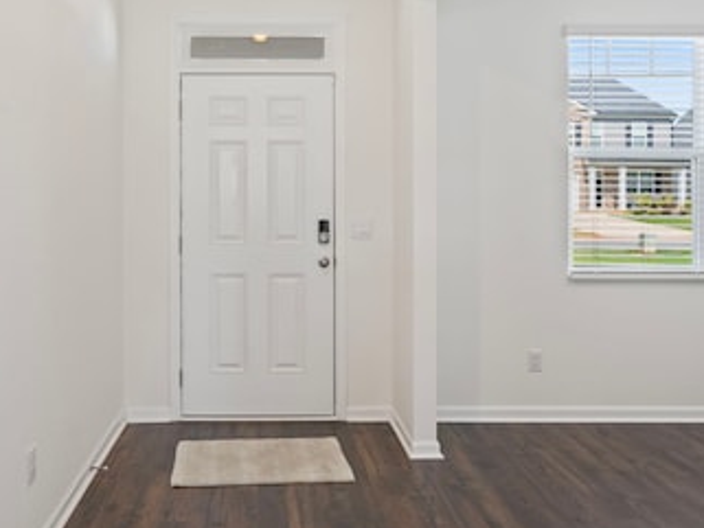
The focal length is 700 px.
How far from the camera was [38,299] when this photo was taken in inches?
94.9

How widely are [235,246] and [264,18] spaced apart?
4.48ft

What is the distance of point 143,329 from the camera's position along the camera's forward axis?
13.3 feet

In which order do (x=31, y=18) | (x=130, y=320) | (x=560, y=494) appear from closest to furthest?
(x=31, y=18)
(x=560, y=494)
(x=130, y=320)

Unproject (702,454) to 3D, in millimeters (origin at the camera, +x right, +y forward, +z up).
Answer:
(1778, 3942, -970)

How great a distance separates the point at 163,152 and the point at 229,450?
173 cm

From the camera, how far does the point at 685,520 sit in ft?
10.2

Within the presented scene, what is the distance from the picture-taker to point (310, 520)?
289 cm

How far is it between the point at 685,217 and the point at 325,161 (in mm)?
2169

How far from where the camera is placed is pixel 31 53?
228 centimetres

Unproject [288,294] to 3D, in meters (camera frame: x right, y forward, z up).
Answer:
(-0.40, 4.21, -0.18)

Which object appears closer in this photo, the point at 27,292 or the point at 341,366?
the point at 27,292

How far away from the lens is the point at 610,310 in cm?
440

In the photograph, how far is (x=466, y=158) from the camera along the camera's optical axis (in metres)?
4.22

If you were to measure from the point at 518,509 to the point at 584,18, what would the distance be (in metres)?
2.81

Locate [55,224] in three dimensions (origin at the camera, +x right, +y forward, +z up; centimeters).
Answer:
(-116, 260, 15)

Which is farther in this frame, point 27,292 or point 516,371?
point 516,371

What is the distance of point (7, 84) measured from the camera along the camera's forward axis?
2.06m

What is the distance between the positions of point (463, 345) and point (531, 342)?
0.41 m

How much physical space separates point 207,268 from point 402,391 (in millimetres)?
1332

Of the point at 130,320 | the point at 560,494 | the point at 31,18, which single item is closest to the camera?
the point at 31,18

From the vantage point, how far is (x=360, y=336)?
13.9 feet

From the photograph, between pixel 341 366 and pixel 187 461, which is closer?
pixel 187 461
